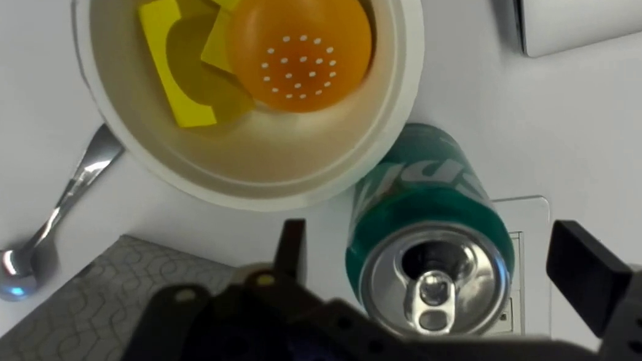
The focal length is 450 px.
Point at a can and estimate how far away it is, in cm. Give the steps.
Location: (429, 247)
Edge pixels: (352, 220), (511, 243)
Size in pixels = sqrt((511 - 352)^2 + (243 - 220)^2) = 161 px
Actual size: about 5.8 cm
Distance = focal length * actual size / size in pixels = 450 * 5.8 / 161 = 16.2 cm
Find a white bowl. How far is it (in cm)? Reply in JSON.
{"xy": [268, 163], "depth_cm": 23.2}
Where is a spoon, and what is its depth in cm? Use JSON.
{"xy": [9, 269], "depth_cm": 30.4}
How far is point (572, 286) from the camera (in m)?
0.143
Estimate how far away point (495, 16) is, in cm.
24.0
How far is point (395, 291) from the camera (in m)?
0.160
